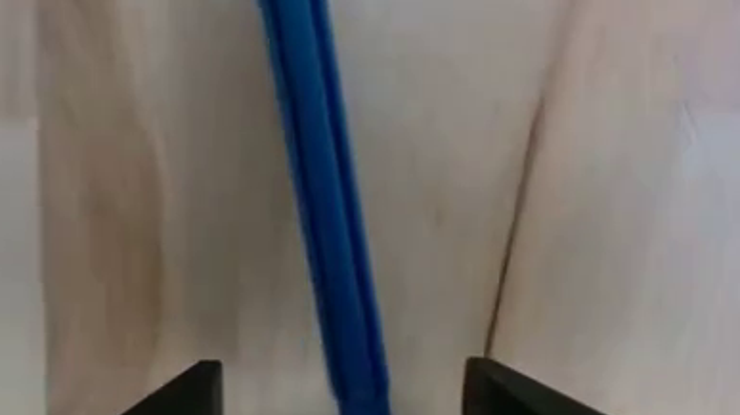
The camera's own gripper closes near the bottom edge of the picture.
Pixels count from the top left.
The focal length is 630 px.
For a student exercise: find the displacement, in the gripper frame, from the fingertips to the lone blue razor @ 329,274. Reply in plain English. Relative to the jaws and in their own frame, the lone blue razor @ 329,274 is 0 in left, 1 in up and 0 in back.
